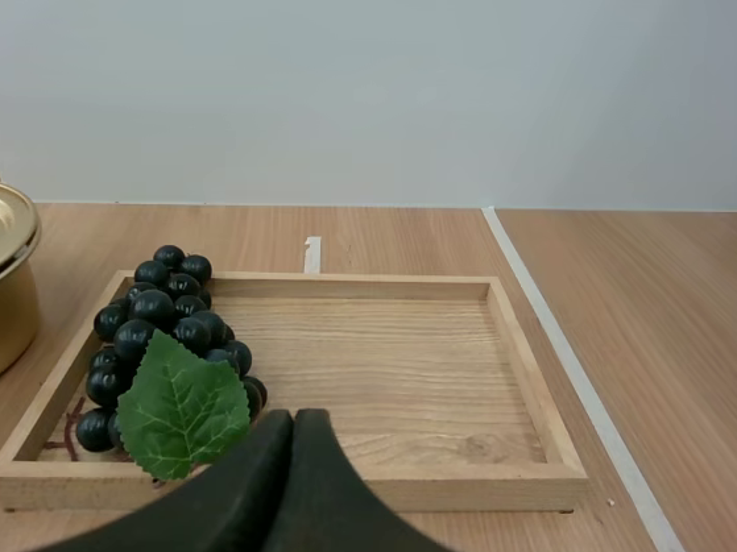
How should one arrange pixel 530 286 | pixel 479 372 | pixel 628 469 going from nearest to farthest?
pixel 628 469 < pixel 479 372 < pixel 530 286

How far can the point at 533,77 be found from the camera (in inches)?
17.05

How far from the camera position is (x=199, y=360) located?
0.727 feet

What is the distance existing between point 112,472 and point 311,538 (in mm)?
193

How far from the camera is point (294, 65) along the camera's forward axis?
0.42 metres

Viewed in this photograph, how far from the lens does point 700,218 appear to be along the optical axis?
0.50 m

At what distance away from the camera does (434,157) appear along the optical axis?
1.532 ft

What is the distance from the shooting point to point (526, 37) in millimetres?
415

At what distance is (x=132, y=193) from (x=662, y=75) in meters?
0.48

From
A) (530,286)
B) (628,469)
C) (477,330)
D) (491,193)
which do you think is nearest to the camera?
(628,469)

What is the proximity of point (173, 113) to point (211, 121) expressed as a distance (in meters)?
0.03

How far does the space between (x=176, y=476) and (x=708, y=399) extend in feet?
0.97

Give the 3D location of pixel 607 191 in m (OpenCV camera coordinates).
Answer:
(0.228, -0.081, 0.496)

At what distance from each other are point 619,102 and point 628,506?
347 millimetres

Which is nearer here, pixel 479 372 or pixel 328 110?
pixel 479 372

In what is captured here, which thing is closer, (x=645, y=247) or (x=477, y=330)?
(x=477, y=330)

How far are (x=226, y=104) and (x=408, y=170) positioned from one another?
168 mm

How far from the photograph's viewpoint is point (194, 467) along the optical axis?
21.3cm

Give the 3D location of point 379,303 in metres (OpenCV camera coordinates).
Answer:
(0.007, 0.019, 0.348)

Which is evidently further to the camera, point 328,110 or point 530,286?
point 328,110

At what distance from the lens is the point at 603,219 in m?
0.49

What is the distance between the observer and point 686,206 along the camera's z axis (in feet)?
1.68

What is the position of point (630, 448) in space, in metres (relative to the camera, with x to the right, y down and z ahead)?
(0.138, 0.091, 0.268)
